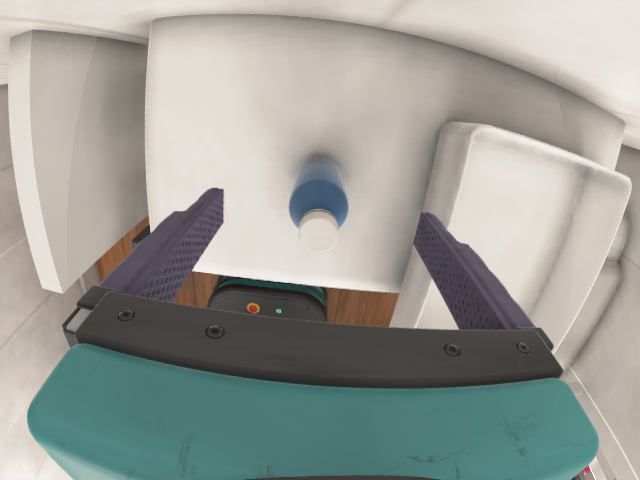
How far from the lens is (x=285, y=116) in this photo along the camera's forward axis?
282 mm

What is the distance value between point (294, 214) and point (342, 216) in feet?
0.110

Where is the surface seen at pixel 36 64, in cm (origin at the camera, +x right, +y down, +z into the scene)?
(-28.0, -17.4, 19.6)

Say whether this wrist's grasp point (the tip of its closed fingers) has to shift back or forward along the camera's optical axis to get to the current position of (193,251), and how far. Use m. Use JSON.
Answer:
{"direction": "back", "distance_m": 0.056}

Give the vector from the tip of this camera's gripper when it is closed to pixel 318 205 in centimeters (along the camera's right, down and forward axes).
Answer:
(-0.2, -0.7, 0.0)

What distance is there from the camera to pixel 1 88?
24.60 inches

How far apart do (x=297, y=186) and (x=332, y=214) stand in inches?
1.49

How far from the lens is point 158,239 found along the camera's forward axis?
127 millimetres

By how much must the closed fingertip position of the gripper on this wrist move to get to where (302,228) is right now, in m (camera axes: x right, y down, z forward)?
(-0.012, 0.008, -0.018)

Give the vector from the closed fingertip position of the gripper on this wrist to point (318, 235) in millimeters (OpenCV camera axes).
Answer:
(-2, 13, -16)

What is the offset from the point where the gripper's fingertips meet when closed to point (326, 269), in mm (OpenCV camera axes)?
(6, 48, 145)

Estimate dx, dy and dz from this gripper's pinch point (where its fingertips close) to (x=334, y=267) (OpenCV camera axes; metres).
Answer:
(0.015, 0.045, 0.144)

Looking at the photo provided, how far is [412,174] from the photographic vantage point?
1.004 feet

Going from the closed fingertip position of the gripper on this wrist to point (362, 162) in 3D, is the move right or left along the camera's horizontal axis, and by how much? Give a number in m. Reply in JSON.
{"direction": "right", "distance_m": 0.040}

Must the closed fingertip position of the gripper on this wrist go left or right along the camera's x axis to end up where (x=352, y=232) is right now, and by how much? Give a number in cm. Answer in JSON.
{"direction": "right", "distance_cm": 3.3}

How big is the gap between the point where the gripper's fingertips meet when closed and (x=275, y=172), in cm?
11.9

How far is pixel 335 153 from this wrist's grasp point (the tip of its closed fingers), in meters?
0.113

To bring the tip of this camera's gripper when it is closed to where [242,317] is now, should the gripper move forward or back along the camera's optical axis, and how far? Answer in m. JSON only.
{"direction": "back", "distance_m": 0.131}

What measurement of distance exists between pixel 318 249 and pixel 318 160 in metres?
0.116

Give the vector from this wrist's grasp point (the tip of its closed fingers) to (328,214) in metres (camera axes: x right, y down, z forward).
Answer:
(0.004, 0.000, -0.012)
